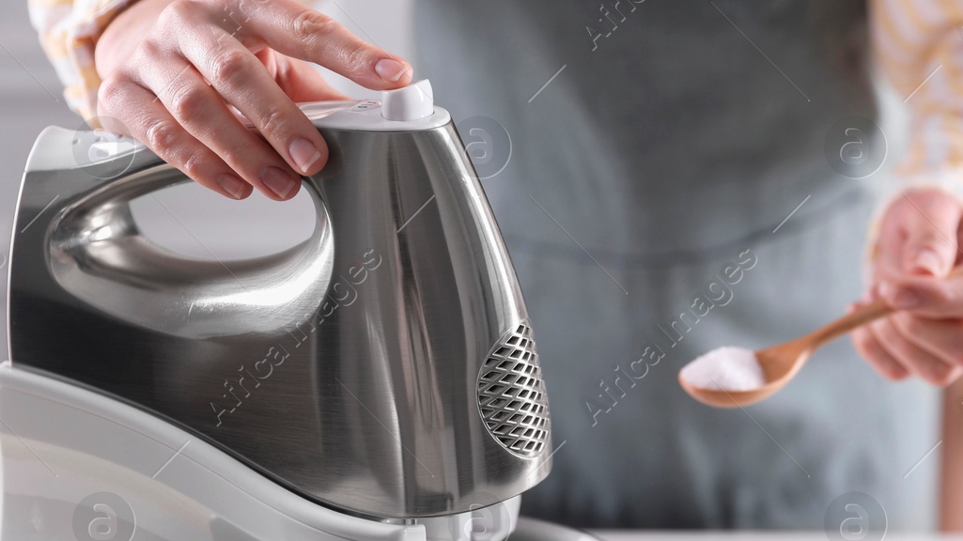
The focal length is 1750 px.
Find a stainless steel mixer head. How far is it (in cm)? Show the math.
Pixel: (299, 322)
Edge pixels: (14, 236), (542, 385)
Size in pixels = √((542 - 14)² + (385 - 236)²) = 549 px
Real size ≈ 18.3 cm
Depth = focal length × real size / size in pixels = 1750 × 18.3 / 549 = 58.3 cm
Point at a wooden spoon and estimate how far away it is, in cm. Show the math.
Pixel: (787, 360)
Edge pixels: (705, 403), (888, 303)
Size in pixels = √((888 - 705)² + (403 - 303)²) = 209 px
Real size ≈ 10.0 cm
Depth = focal length × real size / size in pixels = 1750 × 10.0 / 209 = 83.7 cm
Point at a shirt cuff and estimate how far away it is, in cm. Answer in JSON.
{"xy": [114, 0], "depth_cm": 75.5}
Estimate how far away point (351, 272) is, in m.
0.570
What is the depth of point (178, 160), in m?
0.619
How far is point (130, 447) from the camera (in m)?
0.619
